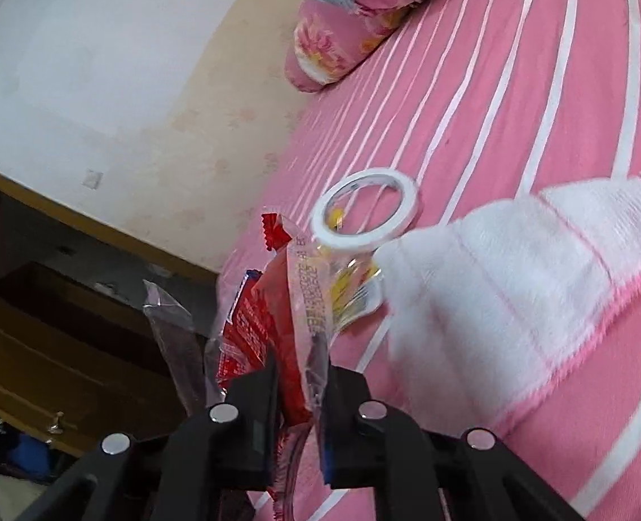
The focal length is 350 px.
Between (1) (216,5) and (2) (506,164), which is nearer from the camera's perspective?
(2) (506,164)

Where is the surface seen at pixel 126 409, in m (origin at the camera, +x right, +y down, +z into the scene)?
(-0.908, 0.709, 1.347)

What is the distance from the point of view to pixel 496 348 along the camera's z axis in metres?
0.154

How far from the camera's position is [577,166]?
0.152 metres

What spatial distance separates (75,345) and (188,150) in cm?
131.5

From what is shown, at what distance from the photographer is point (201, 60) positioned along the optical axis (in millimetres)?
1371

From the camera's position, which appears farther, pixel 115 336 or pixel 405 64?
pixel 115 336

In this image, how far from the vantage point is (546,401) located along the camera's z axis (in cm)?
12.3

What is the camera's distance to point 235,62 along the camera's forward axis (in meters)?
1.417

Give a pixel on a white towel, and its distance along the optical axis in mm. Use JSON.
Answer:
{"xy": [521, 278], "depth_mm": 151}

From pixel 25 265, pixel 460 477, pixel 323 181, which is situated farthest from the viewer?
pixel 25 265

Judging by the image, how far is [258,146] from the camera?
153.8 centimetres

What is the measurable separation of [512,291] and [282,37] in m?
1.714

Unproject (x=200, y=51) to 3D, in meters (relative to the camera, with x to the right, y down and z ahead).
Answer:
(-0.550, -0.993, 1.359)

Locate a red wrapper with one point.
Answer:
[261, 329]

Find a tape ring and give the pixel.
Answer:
[366,208]

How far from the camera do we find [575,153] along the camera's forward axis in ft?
0.508

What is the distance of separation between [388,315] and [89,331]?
2.999 m

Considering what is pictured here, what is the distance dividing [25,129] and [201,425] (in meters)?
1.959

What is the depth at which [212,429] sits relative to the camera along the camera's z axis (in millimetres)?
67
